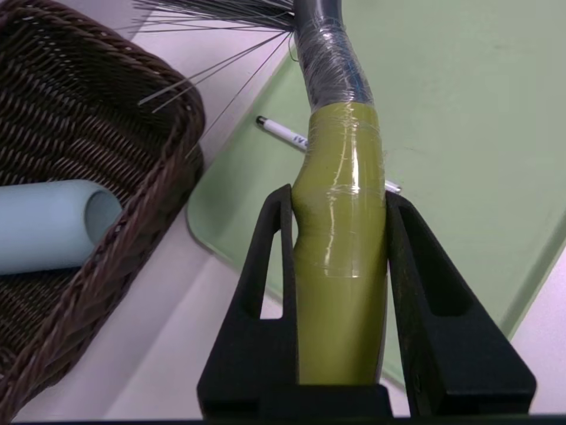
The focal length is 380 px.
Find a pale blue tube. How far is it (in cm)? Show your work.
Pixel: (20, 236)
Opposite edges: (25, 184), (33, 271)
Apparent size = sqrt((33 - 25)**2 + (271 - 184)**2) = 87 px
True size ~ 6.7 cm
Depth = focal length * true size / apparent size = 380 * 6.7 / 87 = 29.3 cm
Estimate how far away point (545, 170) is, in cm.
28.8
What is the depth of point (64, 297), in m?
0.225
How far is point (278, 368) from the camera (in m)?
0.061
